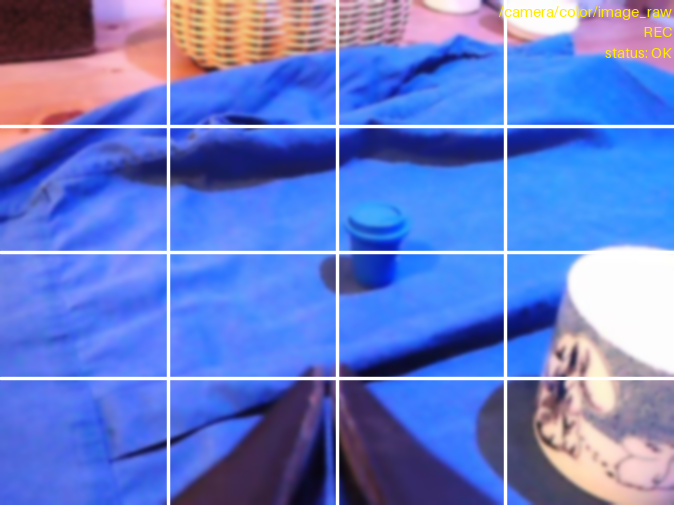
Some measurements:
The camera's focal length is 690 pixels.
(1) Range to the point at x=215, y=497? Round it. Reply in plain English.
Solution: The range from the camera to the point at x=215, y=497 is 8 cm.
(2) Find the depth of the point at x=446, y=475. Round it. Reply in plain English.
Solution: The camera depth at the point at x=446, y=475 is 9 cm.
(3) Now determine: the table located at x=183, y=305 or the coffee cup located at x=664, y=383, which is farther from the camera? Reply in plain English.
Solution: Comparing the table located at x=183, y=305 with the coffee cup located at x=664, y=383, the object at greater depth is the table.
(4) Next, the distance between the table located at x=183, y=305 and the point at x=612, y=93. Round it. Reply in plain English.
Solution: Measured in 3D, the distance from the table located at x=183, y=305 to the point at x=612, y=93 is 40 cm.
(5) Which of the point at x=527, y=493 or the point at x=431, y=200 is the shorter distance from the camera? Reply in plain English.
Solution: For the point at x=527, y=493 versus the point at x=431, y=200, closer to the camera is the point at x=527, y=493.
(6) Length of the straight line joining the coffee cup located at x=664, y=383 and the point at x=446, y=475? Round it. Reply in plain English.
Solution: The segment joining the coffee cup located at x=664, y=383 and the point at x=446, y=475 has a length of 20 cm.
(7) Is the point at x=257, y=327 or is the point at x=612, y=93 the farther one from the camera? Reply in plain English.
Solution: Of the pair the point at x=257, y=327 and the point at x=612, y=93, the one farther out is the point at x=612, y=93.
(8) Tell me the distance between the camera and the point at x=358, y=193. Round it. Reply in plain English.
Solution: The depth of the point at x=358, y=193 is 48 cm.
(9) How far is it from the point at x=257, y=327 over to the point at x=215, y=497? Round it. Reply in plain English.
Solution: The straight-line distance between the point at x=257, y=327 and the point at x=215, y=497 is 28 cm.
